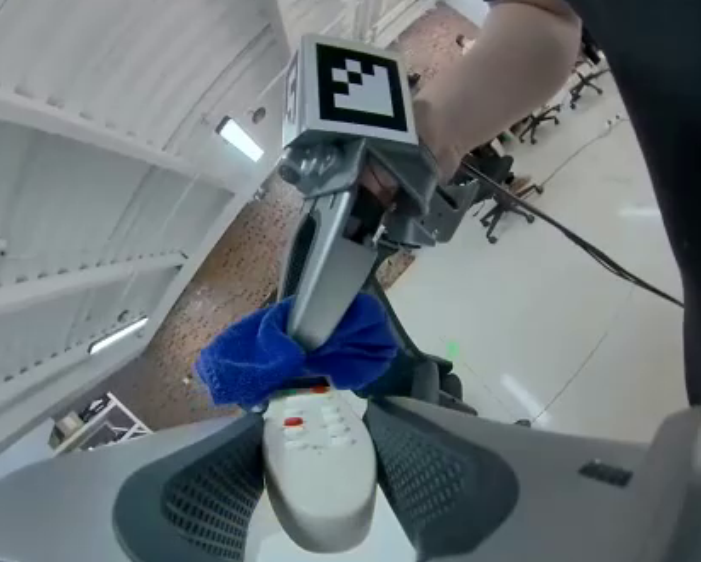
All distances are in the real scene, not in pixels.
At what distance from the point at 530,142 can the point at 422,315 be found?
2838 mm

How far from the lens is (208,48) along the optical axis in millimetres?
1434

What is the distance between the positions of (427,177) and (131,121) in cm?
237.4

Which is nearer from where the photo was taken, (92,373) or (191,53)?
(191,53)

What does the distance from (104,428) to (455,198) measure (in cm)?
454.5

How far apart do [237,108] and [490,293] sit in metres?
3.156

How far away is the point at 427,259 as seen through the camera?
329.0 cm

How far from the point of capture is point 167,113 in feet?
5.254

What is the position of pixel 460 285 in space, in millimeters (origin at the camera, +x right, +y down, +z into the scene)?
(1013, 41, 2321)

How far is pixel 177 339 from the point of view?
3.910 metres

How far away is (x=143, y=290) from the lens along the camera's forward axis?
10.745 ft

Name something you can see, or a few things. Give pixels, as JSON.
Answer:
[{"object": "remote control", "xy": [320, 465]}]

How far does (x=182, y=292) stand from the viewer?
381.6 cm

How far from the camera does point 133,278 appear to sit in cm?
269.8

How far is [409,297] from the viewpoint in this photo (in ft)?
9.965

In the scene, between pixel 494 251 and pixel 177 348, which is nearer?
pixel 494 251

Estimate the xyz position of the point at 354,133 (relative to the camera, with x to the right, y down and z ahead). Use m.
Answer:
(0.004, -0.075, 0.121)

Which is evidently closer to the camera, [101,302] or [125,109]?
[125,109]
